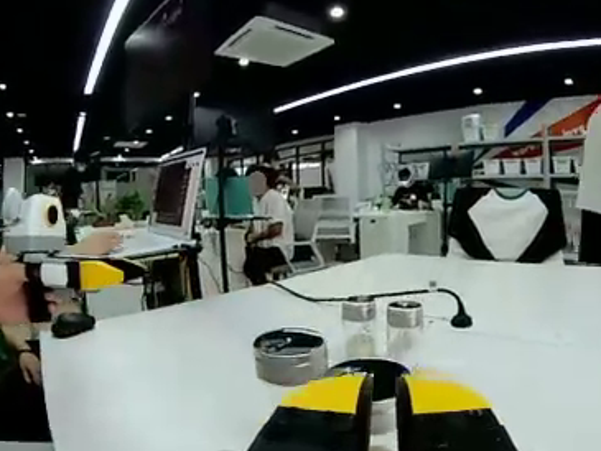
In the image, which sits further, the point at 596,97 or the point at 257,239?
the point at 596,97

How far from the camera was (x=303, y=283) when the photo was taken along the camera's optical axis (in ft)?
2.947

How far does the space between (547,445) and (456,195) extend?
1.209 metres

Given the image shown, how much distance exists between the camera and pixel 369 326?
42.5 cm

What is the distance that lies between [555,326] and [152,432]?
58.7cm

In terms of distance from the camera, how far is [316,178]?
5.491 m

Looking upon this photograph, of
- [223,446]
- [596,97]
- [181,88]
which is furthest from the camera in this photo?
[596,97]

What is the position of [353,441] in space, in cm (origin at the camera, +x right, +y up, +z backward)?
(1.0, -5.4, -7.5)

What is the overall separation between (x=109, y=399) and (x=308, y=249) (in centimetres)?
261.6

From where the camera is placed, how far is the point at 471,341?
0.454 metres

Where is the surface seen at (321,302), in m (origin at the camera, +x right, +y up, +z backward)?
(0.043, -0.164, -0.736)

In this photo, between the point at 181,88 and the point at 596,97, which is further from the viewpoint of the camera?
the point at 596,97

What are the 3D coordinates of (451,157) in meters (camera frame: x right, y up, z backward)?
(1.745, 0.810, -3.726)

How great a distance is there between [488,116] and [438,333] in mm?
5175

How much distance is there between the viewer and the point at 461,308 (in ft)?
1.690

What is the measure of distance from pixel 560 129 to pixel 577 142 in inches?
14.60

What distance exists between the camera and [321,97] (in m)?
4.803

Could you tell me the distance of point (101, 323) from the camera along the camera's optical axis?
1.980 ft

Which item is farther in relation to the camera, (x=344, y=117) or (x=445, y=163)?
(x=344, y=117)

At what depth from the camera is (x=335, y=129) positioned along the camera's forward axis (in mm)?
5414

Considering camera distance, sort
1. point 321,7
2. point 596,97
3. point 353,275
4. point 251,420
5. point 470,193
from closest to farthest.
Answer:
point 251,420 → point 353,275 → point 470,193 → point 321,7 → point 596,97

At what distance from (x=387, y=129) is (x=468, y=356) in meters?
5.313

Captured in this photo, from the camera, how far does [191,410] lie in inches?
13.26
